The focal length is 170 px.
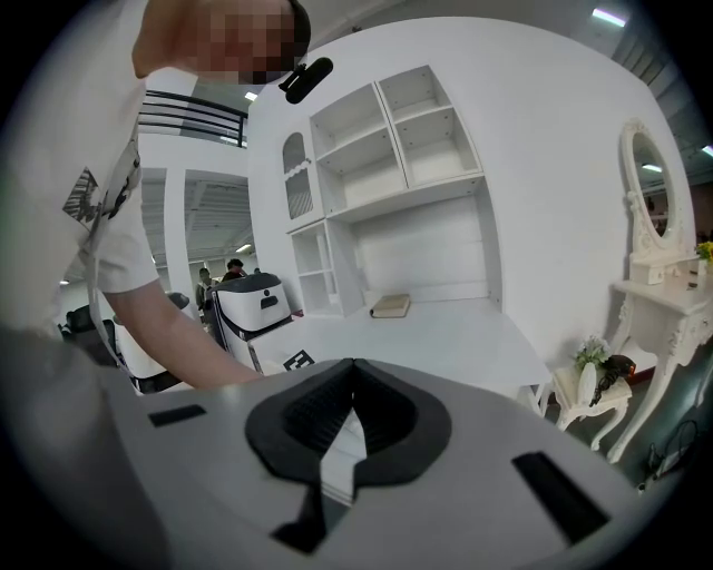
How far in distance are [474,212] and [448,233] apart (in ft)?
0.54

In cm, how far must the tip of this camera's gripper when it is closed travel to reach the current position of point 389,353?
38.7

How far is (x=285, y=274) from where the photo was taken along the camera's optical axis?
60.23 inches

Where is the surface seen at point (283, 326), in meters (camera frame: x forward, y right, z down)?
(0.835, -0.383, 0.250)

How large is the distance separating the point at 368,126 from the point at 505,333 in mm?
1223

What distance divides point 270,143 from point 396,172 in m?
1.51

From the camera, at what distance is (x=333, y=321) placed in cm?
81.5

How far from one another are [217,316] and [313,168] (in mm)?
1272

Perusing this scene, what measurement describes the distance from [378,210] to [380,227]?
5.80 inches

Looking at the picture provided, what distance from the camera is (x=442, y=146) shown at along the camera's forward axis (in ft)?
2.18

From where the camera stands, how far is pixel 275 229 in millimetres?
1492

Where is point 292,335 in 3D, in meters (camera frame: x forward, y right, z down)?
(0.703, -0.282, 0.250)

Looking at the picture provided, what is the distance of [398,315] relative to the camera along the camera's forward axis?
0.70 m

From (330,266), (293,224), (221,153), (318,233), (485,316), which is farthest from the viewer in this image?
(221,153)

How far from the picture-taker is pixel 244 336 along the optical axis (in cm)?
103.7

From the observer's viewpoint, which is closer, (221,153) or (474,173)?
(474,173)

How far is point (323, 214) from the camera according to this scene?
777 mm

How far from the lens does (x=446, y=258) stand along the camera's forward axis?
800 mm

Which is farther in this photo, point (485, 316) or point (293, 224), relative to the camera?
point (293, 224)

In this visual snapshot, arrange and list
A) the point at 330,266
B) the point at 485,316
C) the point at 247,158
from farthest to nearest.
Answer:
the point at 247,158 → the point at 330,266 → the point at 485,316

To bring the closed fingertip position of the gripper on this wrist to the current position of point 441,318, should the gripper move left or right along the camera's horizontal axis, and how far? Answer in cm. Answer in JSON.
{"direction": "right", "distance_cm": 34.0}

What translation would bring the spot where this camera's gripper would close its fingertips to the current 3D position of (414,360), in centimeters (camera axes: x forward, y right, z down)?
(28.2, 15.7, 15.1)

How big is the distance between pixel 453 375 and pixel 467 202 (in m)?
0.78

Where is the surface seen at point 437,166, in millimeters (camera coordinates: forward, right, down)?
(707, 413, -574)

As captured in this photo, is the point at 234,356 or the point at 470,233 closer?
the point at 470,233

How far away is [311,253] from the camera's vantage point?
1.05 m

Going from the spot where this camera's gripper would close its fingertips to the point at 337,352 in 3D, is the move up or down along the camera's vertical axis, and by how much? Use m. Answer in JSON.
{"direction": "down", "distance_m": 0.177}
